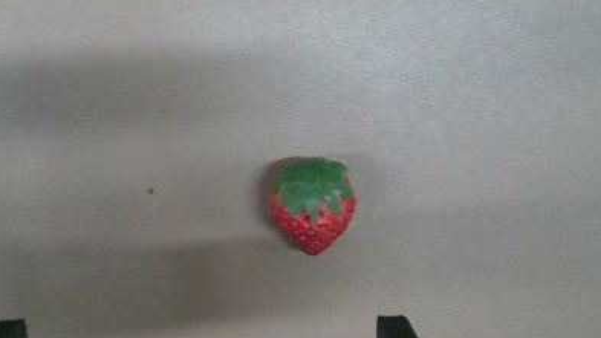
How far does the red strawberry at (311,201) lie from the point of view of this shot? around 0.216 meters
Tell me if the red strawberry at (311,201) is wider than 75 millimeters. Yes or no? no
